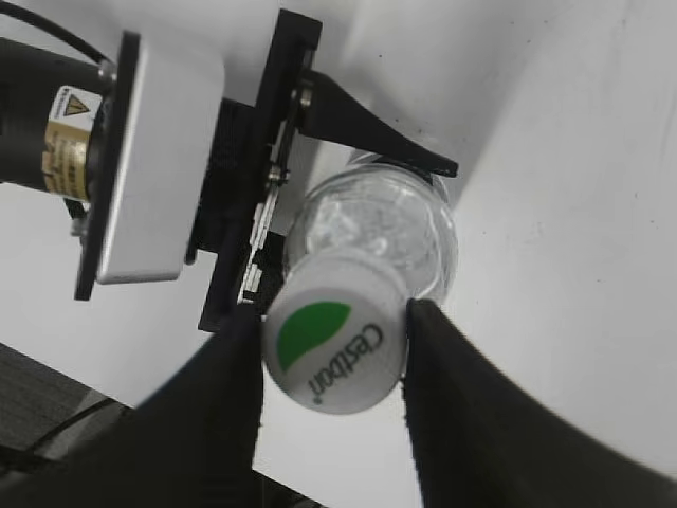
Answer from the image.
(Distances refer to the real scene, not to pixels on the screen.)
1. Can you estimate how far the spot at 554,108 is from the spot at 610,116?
25 millimeters
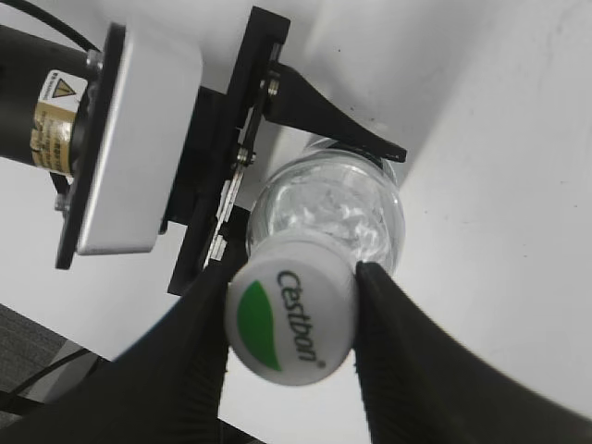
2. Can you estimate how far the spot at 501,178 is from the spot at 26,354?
1579 millimeters
